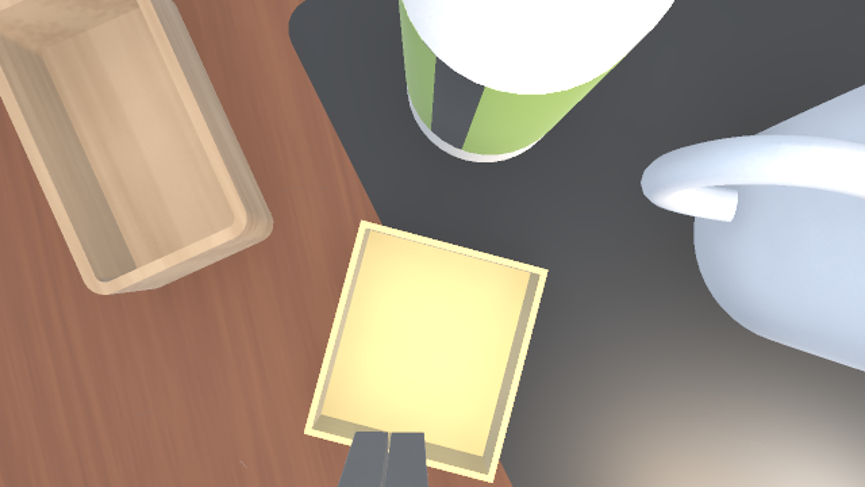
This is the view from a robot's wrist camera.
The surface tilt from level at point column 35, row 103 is 90 deg.
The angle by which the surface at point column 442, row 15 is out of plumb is 27 deg.
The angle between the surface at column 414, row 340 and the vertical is 90 deg.
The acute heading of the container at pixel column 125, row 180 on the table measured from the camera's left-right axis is 65 deg.
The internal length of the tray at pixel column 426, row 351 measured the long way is 6.4 cm.
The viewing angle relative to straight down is 2 deg.
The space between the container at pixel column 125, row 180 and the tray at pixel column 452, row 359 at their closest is 3.1 cm.
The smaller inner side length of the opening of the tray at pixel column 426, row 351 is 5.6 cm.
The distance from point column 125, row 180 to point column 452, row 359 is 12.5 cm.
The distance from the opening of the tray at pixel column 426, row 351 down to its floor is 1.6 cm.
